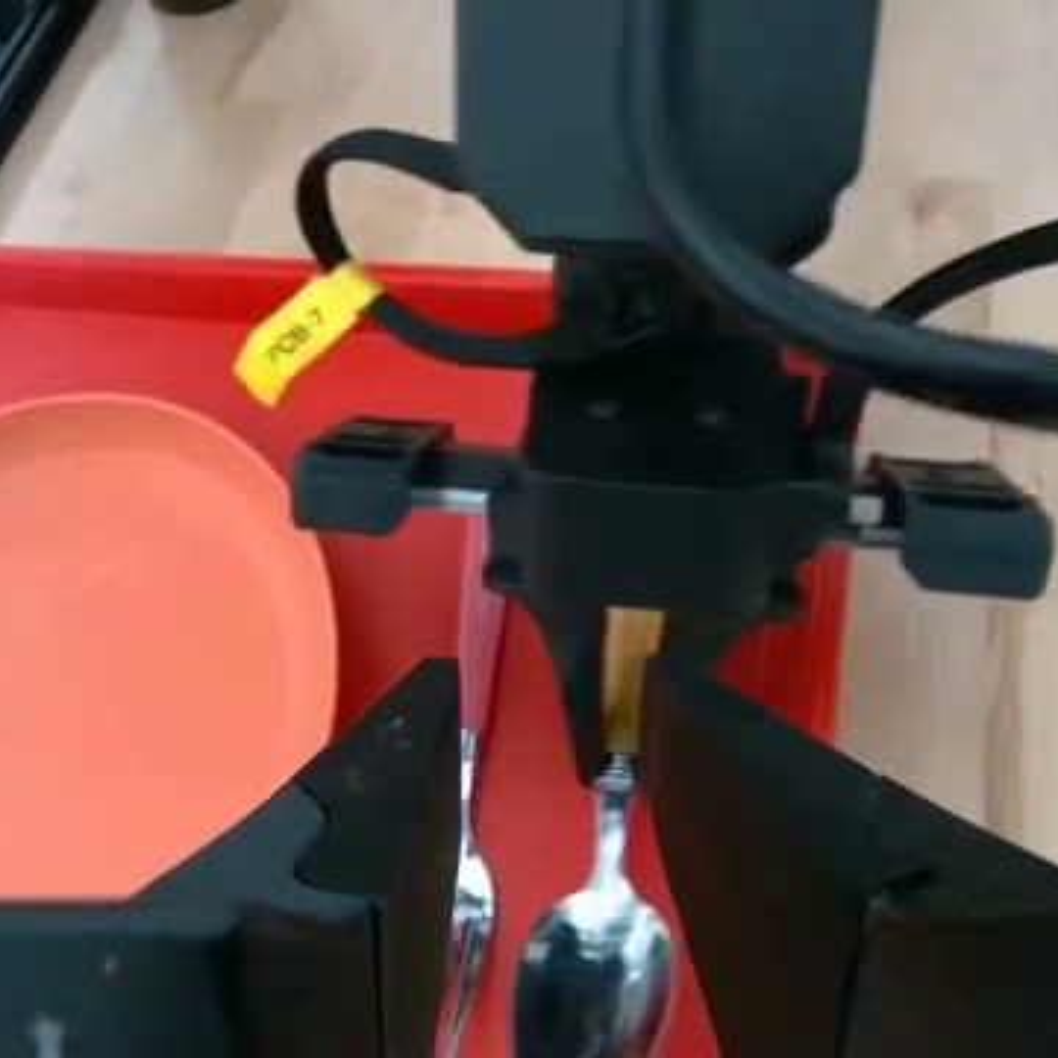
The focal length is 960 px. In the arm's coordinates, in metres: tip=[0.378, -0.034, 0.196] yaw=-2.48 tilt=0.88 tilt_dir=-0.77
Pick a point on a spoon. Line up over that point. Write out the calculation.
Spoon: pixel (598, 953)
Going straight down, the gripper lands at: (616, 925)
Gap right in the image ≈ -0.006 m
Gap up in the image ≈ -0.007 m
Image right, in the arm's axes = (cos(yaw), sin(yaw)) = (cos(-2.48), sin(-2.48)) = (-0.789, -0.614)
Image up, in the arm's axes = (-sin(yaw), cos(yaw)) = (0.614, -0.789)
Move = gap right × image right + gap up × image up = -0.006 × (-0.789, -0.614) + (-0.007) × (0.614, -0.789) = (0.000, 0.009) m
Goal = tip + move = (0.378, -0.034) + (0.000, 0.009) = (0.378, -0.025) m
Distance to move = √(0.000² + 0.009²) = 0.009 m
Lined up before the move (within 0.02 m)? 0.009 < 0.02, so yes
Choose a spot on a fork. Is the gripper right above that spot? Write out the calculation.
Fork: pixel (480, 671)
Going straight down, the gripper lands at: (616, 925)
Gap right in the image ≈ -0.041 m
Gap up in the image ≈ 0.085 m
Image right, in the arm's axes = (cos(yaw), sin(yaw)) = (cos(-2.48), sin(-2.48)) = (-0.789, -0.614)
Image up, in the arm's axes = (-sin(yaw), cos(yaw)) = (0.614, -0.789)
Move = gap right × image right + gap up × image up = -0.041 × (-0.789, -0.614) + 0.085 × (0.614, -0.789) = (0.085, -0.042) m
Goal = tip + move = (0.378, -0.034) + (0.085, -0.042) = (0.463, -0.076) m
Distance to move = √(0.085² + (-0.042)²) = 0.095 m
Lined up (within 0.02 m)? 0.095 ≥ 0.02, so no
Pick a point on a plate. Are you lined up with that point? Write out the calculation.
Plate: pixel (19, 689)
Going straight down, the gripper lands at: (616, 925)
Gap right in the image ≈ -0.223 m
Gap up in the image ≈ 0.093 m
Image right, in the arm's axes = (cos(yaw), sin(yaw)) = (cos(-2.48), sin(-2.48)) = (-0.789, -0.614)
Image up, in the arm's axes = (-sin(yaw), cos(yaw)) = (0.614, -0.789)
Move = gap right × image right + gap up × image up = -0.223 × (-0.789, -0.614) + 0.093 × (0.614, -0.789) = (0.233, 0.064) m
Goal = tip + move = (0.378, -0.034) + (0.233, 0.064) = (0.611, 0.030) m
Distance to move = √(0.233² + 0.064²) = 0.242 m
Lined up (within 0.02 m)? 0.242 ≥ 0.02, so no
